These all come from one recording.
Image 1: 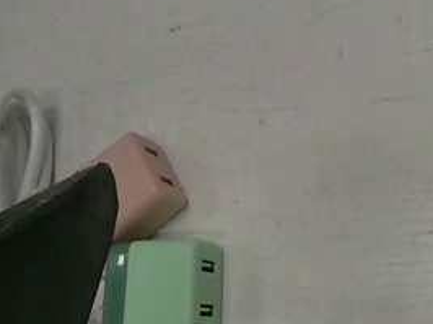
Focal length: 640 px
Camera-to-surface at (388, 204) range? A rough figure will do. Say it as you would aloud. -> two hundred fifty-five millimetres
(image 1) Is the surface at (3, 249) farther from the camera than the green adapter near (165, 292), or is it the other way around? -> the green adapter near (165, 292)
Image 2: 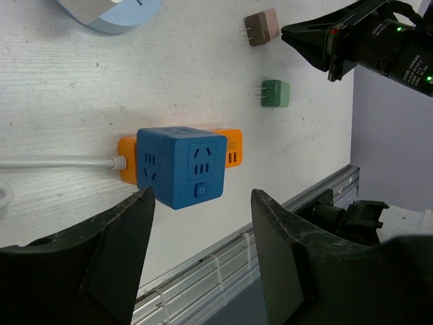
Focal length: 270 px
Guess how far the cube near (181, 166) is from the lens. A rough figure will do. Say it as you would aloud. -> two hundred eleven millimetres
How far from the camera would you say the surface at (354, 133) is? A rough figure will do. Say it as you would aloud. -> seven hundred sixty-two millimetres
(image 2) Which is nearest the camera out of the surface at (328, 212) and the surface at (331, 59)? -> the surface at (331, 59)
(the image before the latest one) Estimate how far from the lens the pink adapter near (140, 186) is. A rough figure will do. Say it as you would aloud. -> two hundred eighty-seven millimetres
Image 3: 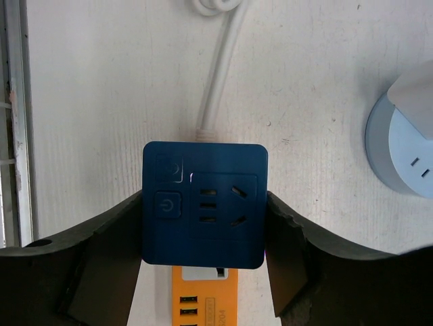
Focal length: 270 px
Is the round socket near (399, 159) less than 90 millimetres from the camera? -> nope
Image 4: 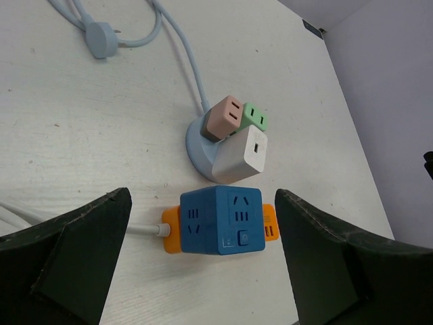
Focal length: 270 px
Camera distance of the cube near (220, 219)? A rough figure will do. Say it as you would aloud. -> two hundred twenty-six millimetres
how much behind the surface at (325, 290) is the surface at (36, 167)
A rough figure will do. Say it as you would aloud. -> one hundred fifty millimetres
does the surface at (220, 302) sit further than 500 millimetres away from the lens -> nope
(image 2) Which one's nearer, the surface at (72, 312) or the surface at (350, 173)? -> the surface at (72, 312)
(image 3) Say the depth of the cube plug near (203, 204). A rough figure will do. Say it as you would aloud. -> one hundred twenty-three millimetres
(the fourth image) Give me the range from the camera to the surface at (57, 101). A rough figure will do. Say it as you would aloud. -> two hundred sixty-two millimetres
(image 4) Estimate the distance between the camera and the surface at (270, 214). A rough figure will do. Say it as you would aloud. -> three hundred sixty millimetres
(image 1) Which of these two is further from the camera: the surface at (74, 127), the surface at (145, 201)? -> the surface at (74, 127)
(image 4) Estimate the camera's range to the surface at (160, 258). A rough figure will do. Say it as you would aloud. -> two hundred seventy-nine millimetres
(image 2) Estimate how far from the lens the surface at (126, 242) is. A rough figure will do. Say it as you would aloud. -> one hundred five millimetres
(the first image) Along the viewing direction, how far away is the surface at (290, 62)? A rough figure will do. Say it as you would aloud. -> two hundred ninety-six millimetres
